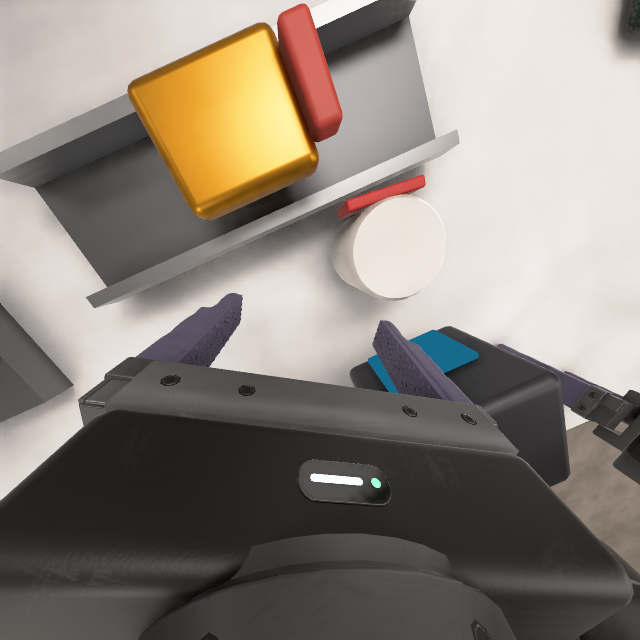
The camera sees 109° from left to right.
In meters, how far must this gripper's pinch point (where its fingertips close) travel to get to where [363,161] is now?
0.15

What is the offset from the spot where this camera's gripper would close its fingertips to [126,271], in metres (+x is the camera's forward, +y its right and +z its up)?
(0.016, -0.164, 0.044)

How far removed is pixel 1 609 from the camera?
0.099 feet

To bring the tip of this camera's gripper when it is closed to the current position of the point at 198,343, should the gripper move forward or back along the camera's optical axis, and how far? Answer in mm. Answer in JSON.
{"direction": "back", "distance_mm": 82}

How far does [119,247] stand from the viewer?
7.72 inches

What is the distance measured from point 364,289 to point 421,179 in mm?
83

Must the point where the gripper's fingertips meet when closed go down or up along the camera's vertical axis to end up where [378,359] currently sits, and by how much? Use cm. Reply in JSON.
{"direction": "down", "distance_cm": 3.3}

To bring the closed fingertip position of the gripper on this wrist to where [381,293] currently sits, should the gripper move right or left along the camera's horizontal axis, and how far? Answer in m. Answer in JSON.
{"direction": "right", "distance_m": 0.054}

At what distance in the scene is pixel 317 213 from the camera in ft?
0.74

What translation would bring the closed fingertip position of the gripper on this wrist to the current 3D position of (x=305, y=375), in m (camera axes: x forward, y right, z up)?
(0.089, -0.010, -0.066)

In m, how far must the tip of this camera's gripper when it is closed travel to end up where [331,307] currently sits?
0.07

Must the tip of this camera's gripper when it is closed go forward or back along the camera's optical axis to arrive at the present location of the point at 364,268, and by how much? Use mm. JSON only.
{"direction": "back", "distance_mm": 19}

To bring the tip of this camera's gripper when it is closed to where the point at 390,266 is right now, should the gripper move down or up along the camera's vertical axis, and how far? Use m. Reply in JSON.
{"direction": "up", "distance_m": 0.041}

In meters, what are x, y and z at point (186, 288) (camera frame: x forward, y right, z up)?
(0.232, -0.136, 0.032)

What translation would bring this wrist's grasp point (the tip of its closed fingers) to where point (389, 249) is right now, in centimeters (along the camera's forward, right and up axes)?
(-2.1, 5.7, 5.2)

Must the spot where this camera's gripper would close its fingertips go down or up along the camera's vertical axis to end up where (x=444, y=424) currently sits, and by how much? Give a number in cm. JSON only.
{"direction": "down", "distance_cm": 3.1}

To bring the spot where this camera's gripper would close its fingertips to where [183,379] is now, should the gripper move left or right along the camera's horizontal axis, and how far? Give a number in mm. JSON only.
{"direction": "left", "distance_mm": 31}

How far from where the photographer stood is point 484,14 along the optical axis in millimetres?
198

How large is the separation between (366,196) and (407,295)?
0.254 feet

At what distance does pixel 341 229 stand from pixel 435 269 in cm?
9.1
